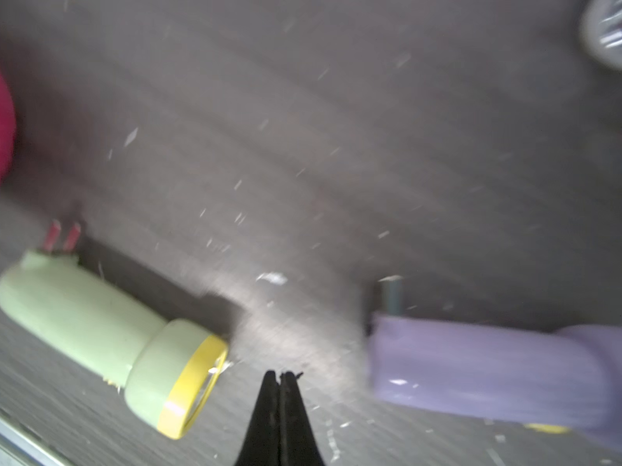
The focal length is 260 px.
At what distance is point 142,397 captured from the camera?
11.6 centimetres

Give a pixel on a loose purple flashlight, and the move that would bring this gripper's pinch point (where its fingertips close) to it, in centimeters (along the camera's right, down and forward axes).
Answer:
[490, 370], offset (8.2, 0.1, 2.0)

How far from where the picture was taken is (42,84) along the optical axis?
5.81 inches

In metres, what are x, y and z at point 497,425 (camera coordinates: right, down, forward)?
(0.101, 0.098, 0.152)

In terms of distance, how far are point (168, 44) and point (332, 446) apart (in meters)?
0.24

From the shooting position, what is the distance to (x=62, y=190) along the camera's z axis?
0.15 meters

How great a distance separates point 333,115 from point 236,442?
0.632 ft

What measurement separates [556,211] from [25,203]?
30.9cm

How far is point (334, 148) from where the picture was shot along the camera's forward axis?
0.14 meters

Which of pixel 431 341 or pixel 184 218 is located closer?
pixel 431 341

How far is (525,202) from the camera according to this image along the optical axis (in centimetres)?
14.3

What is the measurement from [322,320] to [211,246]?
0.252 feet

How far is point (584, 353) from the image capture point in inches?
4.66

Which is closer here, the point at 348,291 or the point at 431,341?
the point at 431,341

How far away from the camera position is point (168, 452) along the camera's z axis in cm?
16.3

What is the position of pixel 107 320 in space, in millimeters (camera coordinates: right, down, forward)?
(-106, 43, 126)

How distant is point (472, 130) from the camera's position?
142mm
